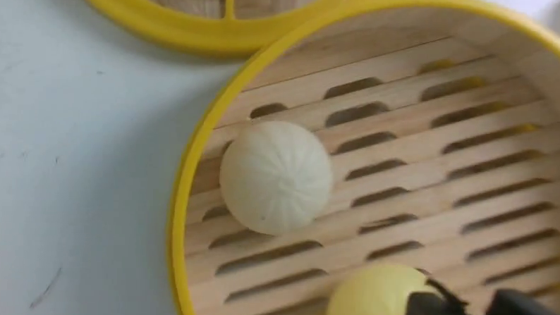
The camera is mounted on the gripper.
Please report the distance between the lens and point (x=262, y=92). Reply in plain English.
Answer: It's roughly 315 millimeters from the lens.
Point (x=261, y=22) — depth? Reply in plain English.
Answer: Point (x=261, y=22) sits about 331 millimeters away.
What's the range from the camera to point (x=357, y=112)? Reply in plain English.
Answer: Point (x=357, y=112) sits about 333 millimeters away.
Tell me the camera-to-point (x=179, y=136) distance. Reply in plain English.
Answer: Looks like 340 millimeters.
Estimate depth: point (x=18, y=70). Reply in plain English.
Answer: I'd say 326 millimeters.
